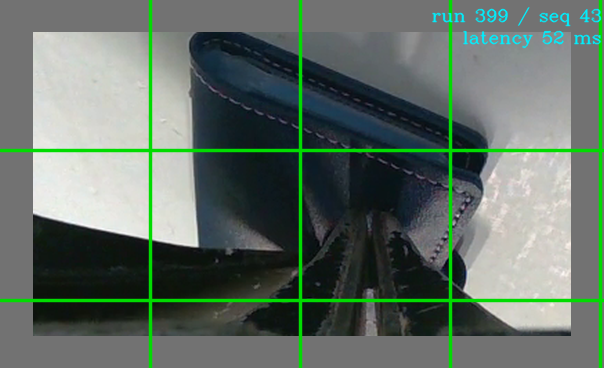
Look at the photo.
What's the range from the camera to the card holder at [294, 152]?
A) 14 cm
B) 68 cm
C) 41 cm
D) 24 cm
A)
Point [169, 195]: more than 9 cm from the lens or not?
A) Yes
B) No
A)
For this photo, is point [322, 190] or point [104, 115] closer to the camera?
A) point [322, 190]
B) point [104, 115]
A)
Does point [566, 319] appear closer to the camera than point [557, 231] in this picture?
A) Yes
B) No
B)
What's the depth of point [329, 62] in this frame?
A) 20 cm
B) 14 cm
B)
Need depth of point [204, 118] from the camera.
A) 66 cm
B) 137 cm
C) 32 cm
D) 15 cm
D)
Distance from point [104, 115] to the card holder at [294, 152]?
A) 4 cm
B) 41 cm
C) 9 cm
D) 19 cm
C)
